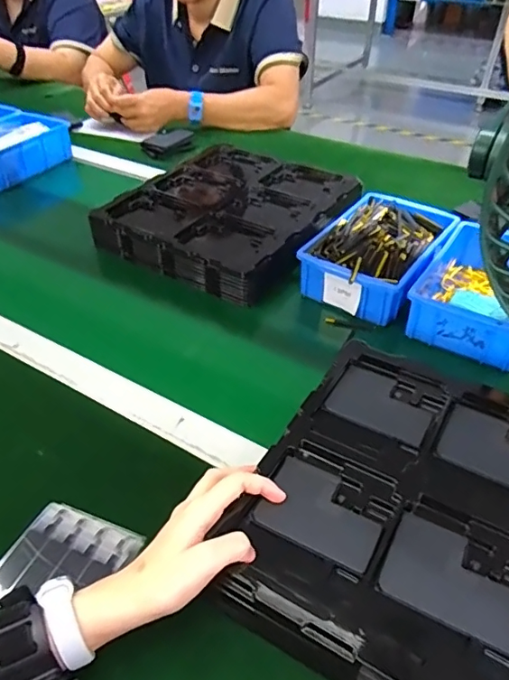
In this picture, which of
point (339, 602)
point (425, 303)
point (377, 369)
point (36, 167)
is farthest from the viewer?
point (36, 167)

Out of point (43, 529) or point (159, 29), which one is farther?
point (159, 29)

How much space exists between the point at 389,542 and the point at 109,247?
57.5 cm

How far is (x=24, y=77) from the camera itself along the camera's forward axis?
1360mm

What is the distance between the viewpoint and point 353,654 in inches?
11.81

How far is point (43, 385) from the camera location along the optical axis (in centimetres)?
52.8

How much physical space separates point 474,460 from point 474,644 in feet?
0.490

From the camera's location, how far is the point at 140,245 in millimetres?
716

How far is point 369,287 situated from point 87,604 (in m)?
0.442

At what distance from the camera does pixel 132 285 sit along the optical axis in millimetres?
803

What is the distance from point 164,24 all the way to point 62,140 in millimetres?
507

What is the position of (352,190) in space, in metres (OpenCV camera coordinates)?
(0.151, -0.226, 0.821)

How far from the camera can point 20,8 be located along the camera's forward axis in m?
1.523

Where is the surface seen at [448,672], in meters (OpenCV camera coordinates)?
(0.117, 0.200, 0.299)

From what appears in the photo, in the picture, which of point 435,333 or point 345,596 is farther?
point 435,333

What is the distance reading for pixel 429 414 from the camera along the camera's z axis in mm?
463

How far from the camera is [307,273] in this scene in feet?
2.126

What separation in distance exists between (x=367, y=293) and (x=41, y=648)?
47.5 cm

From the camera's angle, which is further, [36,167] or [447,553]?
[36,167]

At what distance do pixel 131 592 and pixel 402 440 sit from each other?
251mm

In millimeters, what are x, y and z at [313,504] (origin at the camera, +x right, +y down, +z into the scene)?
(46, 127, 390)

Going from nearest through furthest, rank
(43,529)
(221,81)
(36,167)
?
(43,529)
(36,167)
(221,81)

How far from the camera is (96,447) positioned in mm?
491
